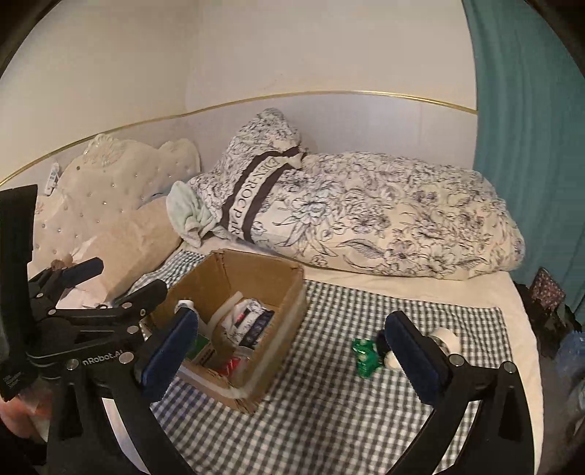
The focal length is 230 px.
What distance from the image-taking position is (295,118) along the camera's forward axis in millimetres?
1212

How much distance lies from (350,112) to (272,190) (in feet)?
2.574

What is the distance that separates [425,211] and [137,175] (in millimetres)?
1595

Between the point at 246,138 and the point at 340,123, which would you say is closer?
the point at 246,138

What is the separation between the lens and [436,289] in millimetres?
536

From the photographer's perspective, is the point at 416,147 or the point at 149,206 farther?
the point at 416,147

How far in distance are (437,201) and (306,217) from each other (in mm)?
464

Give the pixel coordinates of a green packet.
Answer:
(365, 356)

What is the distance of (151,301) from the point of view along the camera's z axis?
13.3 cm

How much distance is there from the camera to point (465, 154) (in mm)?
878

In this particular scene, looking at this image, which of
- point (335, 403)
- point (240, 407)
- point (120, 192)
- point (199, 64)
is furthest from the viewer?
point (199, 64)

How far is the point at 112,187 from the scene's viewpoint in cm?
103.6

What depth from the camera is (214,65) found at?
120.9 centimetres

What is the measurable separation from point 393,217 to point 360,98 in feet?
2.692

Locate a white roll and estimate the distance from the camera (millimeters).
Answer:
[445,337], 328 millimeters

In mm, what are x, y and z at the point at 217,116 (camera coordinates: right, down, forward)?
(-555, -962, 1418)

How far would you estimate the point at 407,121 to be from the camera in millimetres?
954

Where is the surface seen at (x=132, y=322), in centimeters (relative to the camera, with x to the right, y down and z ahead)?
(-9.6, 4.7, 10.6)

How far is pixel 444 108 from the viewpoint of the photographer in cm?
81.5
